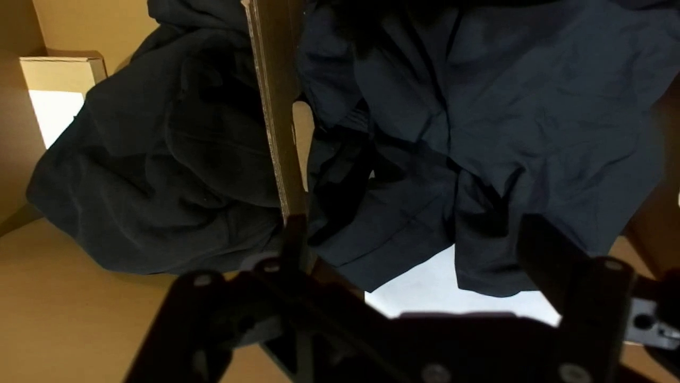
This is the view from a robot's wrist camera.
Tell me how far into the scene pixel (628,232) sits, measured from the camera. I need it in centimeters. No need to be exact. Format: JSON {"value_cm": 49}
distance camera the flat white panel at pixel (425,281)
I need it in centimeters. No need to be exact. Format: JSON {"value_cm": 39}
Tell me: the crumpled dark navy cloth at pixel (510,106) or pixel (145,71), which is nearer the camera? Format: JSON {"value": "crumpled dark navy cloth at pixel (510,106)"}
At what distance from the camera does pixel (576,78) appear? I need it in centimeters. No need to be exact. Format: JSON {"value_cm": 29}
I'm trying to figure out how much farther back pixel (217,108) is than pixel (657,103). Any idea? I need it in centimeters. No need to be exact. Format: JSON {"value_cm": 8}
Find the depth of pixel (386,51). I need it in centimeters. No need to be exact. Format: JSON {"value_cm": 32}
